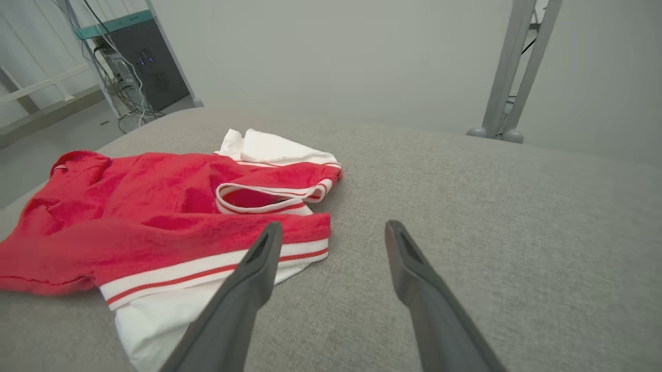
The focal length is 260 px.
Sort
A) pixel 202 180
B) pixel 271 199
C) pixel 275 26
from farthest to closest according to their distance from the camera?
pixel 275 26 → pixel 202 180 → pixel 271 199

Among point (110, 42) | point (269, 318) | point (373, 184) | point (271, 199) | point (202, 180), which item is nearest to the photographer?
point (269, 318)

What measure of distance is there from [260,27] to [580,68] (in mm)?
679

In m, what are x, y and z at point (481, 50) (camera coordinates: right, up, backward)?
(0.283, 0.250, -0.461)

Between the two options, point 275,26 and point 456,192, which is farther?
point 275,26

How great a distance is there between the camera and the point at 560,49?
41.0 centimetres

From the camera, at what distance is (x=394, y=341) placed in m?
0.141

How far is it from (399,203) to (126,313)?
0.206 metres

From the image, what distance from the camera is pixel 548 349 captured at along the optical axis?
12.7 centimetres

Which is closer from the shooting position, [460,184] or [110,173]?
[460,184]

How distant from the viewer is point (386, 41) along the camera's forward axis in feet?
1.732

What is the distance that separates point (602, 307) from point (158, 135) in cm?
55.3

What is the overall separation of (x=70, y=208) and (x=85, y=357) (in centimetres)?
15.3

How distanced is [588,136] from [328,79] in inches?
21.99

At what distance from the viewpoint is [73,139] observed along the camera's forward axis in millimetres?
1417

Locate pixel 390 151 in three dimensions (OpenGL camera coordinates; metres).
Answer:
(0.072, 0.040, -0.297)

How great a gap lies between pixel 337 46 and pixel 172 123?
1.273 ft

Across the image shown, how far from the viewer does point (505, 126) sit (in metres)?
0.530

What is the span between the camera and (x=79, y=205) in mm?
243

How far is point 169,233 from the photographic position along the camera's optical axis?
0.562 ft

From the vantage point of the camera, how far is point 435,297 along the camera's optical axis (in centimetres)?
6.9

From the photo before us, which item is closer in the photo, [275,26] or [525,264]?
[525,264]

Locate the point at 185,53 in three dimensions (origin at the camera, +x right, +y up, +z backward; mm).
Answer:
(-475, 438, -835)
